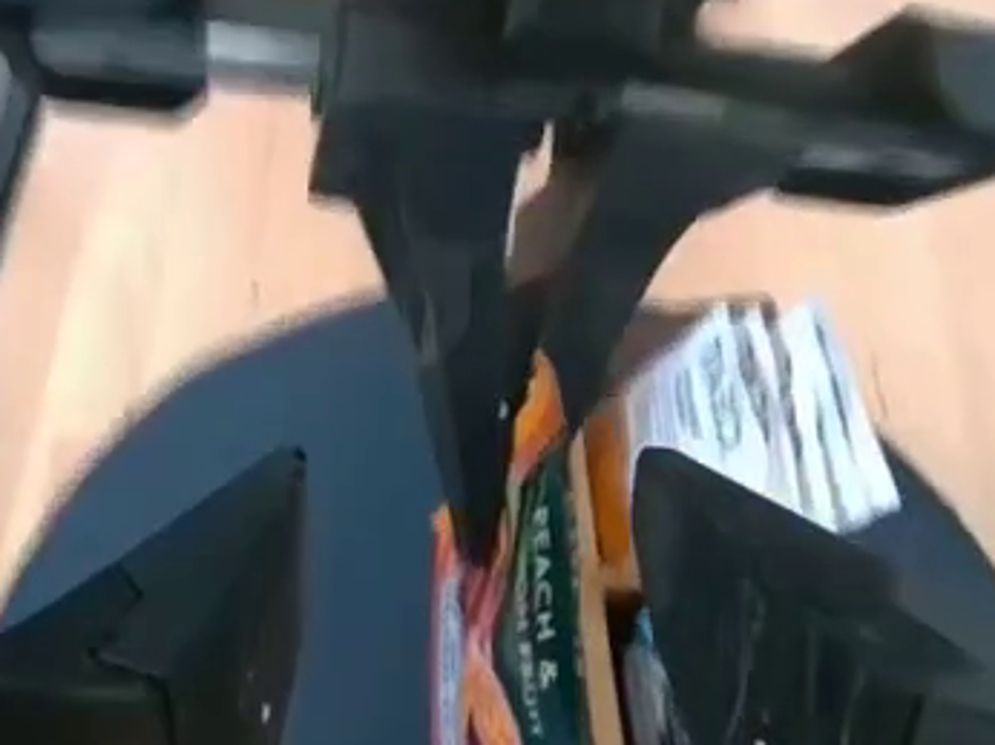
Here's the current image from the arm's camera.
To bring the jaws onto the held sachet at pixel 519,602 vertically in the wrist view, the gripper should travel 3.9 cm down.
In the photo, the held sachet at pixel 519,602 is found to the right of the gripper.
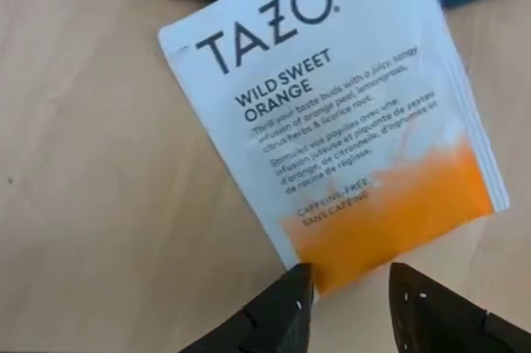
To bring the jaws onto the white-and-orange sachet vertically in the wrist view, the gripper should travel 4.0 cm up.
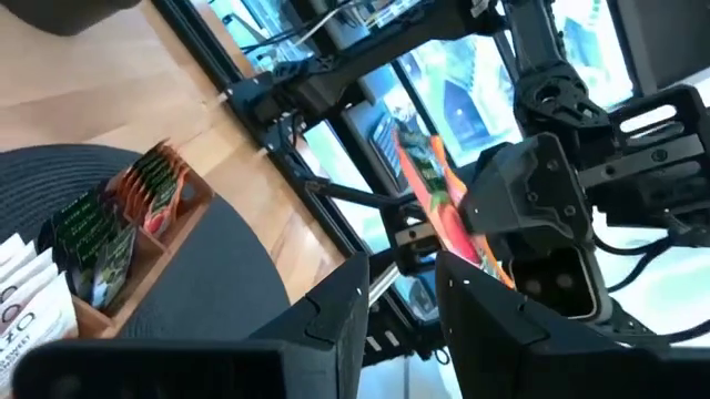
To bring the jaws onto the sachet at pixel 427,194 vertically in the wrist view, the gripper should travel 0.3 cm up.
